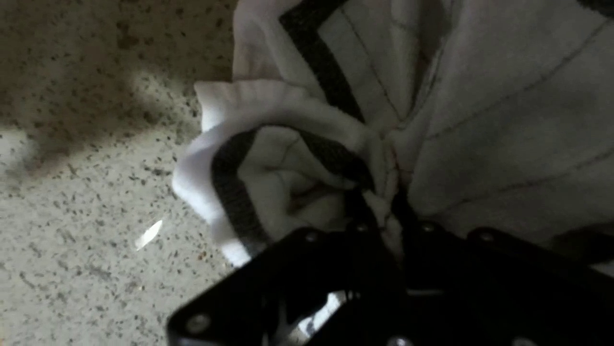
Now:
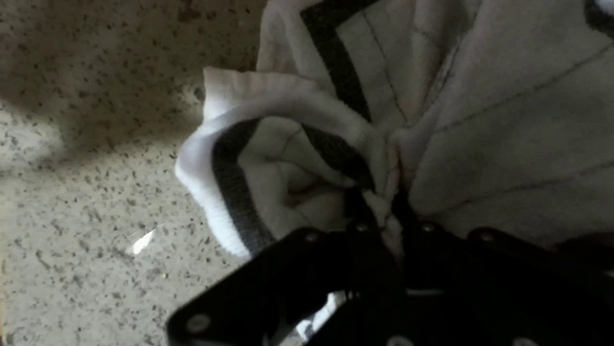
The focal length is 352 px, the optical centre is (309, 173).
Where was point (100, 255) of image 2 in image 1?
[79, 273]
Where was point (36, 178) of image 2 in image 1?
[7, 205]
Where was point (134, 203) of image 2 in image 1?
[103, 223]
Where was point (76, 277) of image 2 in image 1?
[60, 294]
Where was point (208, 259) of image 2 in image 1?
[179, 271]
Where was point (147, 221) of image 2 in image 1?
[118, 239]
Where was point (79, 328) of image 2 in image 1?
[71, 340]
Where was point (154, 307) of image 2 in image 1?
[136, 317]
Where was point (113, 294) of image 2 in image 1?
[96, 307]
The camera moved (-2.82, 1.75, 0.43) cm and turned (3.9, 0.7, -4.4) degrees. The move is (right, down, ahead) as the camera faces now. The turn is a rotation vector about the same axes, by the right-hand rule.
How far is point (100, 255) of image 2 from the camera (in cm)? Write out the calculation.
In image 1: (79, 273)
Lens distortion: small
With the camera's turn undone = (79, 273) rotated by (-3.9, -0.7, 4.4) degrees = (60, 282)
Shift in x = 60 - 100 = -40 px
Pixels from centre = 60 - 309 = -249 px
Depth = (focal length * move right - pixels from centre * move ahead) / shift = (352 * (-2.82) - (-249) * 0.43) / (-40) = (-992.64 - (-107.07)) / (-40) = -885.57 / (-40) = 22.1 cm
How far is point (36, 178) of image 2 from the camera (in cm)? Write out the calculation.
In image 1: (7, 205)
Lens distortion: small
With the camera's turn undone = (7, 205) rotated by (-3.9, -0.7, 4.4) degrees = (-5, 206)
Shift in x = -5 - 36 = -41 px
Pixels from centre = -5 - 309 = -314 px
Depth = (focal length * move right - pixels from centre * move ahead) / shift = (352 * (-2.82) - (-314) * 0.43) / (-41) = (-992.64 - (-135.02)) / (-41) = -857.62 / (-41) = 20.9 cm
